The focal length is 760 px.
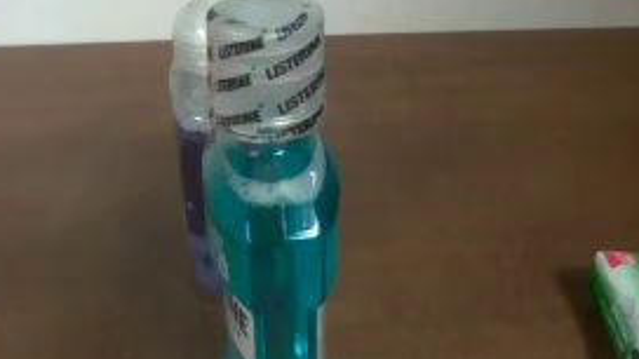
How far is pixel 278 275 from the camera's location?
0.697 ft

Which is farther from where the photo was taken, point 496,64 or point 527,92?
point 496,64

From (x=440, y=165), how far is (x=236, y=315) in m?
0.256

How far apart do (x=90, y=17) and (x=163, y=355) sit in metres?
0.364

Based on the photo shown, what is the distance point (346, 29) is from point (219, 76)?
454 mm

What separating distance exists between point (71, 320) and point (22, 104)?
231mm

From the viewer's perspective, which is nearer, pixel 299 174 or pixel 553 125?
pixel 299 174

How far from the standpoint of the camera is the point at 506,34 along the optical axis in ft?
2.086

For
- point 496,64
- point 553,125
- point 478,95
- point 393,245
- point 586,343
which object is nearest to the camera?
point 586,343

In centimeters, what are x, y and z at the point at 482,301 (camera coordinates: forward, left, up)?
(36.2, -7.7, -5.7)

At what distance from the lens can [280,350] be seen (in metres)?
0.230

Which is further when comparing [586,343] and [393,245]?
[393,245]

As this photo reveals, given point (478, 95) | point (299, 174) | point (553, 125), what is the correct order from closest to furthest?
1. point (299, 174)
2. point (553, 125)
3. point (478, 95)

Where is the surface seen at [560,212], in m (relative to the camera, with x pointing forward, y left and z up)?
(0.422, -0.134, -0.018)

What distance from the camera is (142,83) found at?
0.559 metres

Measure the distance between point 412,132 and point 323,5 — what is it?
0.180m

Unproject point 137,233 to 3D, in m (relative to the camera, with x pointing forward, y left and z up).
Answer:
(0.409, 0.096, -0.028)

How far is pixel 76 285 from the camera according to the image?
0.375m

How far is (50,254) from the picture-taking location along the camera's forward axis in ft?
1.292

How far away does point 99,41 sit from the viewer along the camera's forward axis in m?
0.623

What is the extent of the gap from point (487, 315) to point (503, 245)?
2.17 inches

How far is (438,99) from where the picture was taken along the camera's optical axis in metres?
0.534

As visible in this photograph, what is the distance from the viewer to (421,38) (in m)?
0.625
